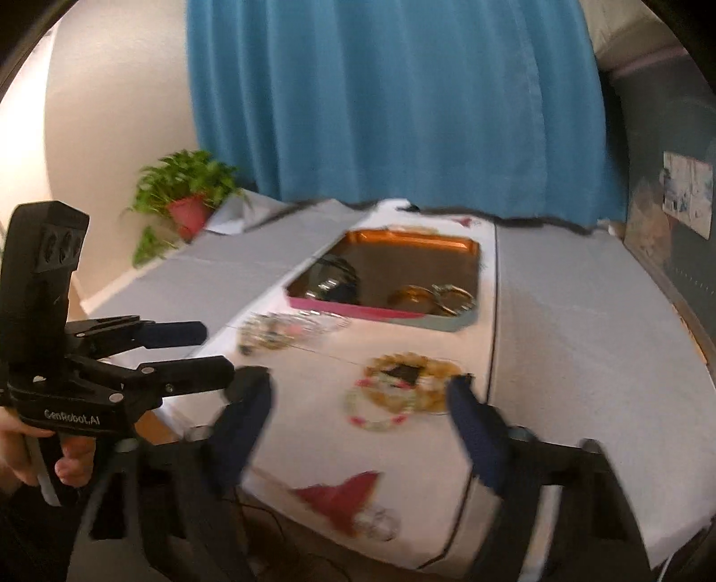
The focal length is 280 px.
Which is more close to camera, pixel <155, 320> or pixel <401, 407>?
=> Pixel <401, 407>
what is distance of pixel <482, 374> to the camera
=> About 22.8 centimetres
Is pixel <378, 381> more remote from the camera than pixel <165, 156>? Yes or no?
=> No
